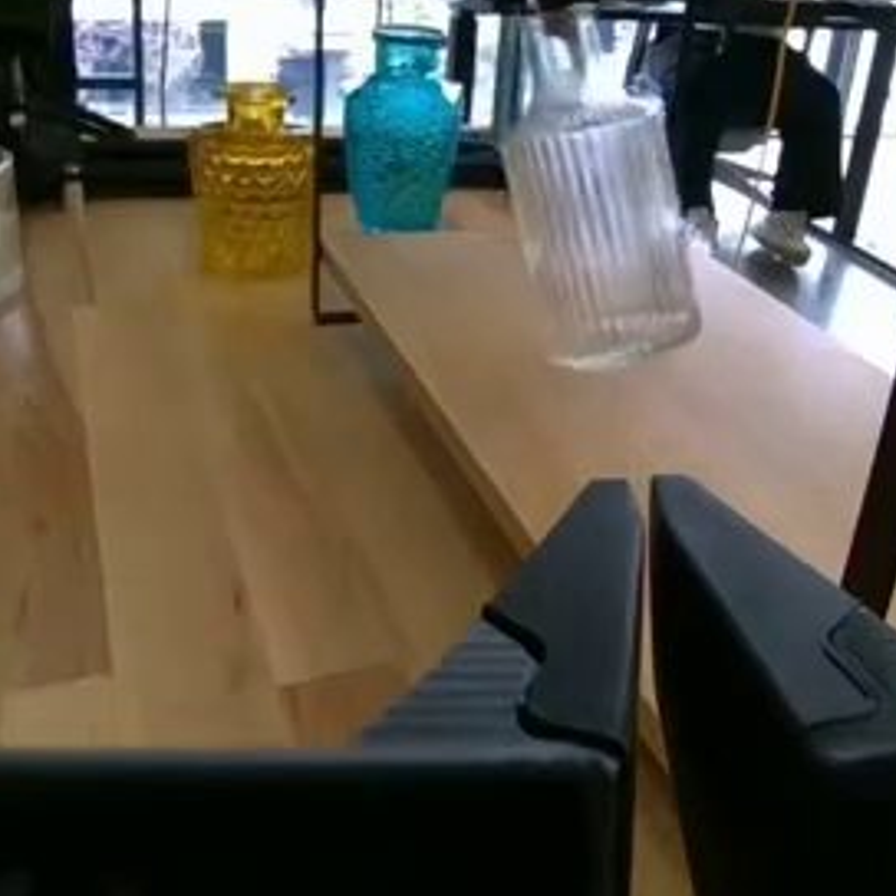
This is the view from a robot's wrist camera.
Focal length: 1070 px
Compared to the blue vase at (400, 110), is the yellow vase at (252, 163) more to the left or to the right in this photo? Left.
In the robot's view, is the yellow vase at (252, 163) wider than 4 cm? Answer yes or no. Yes.
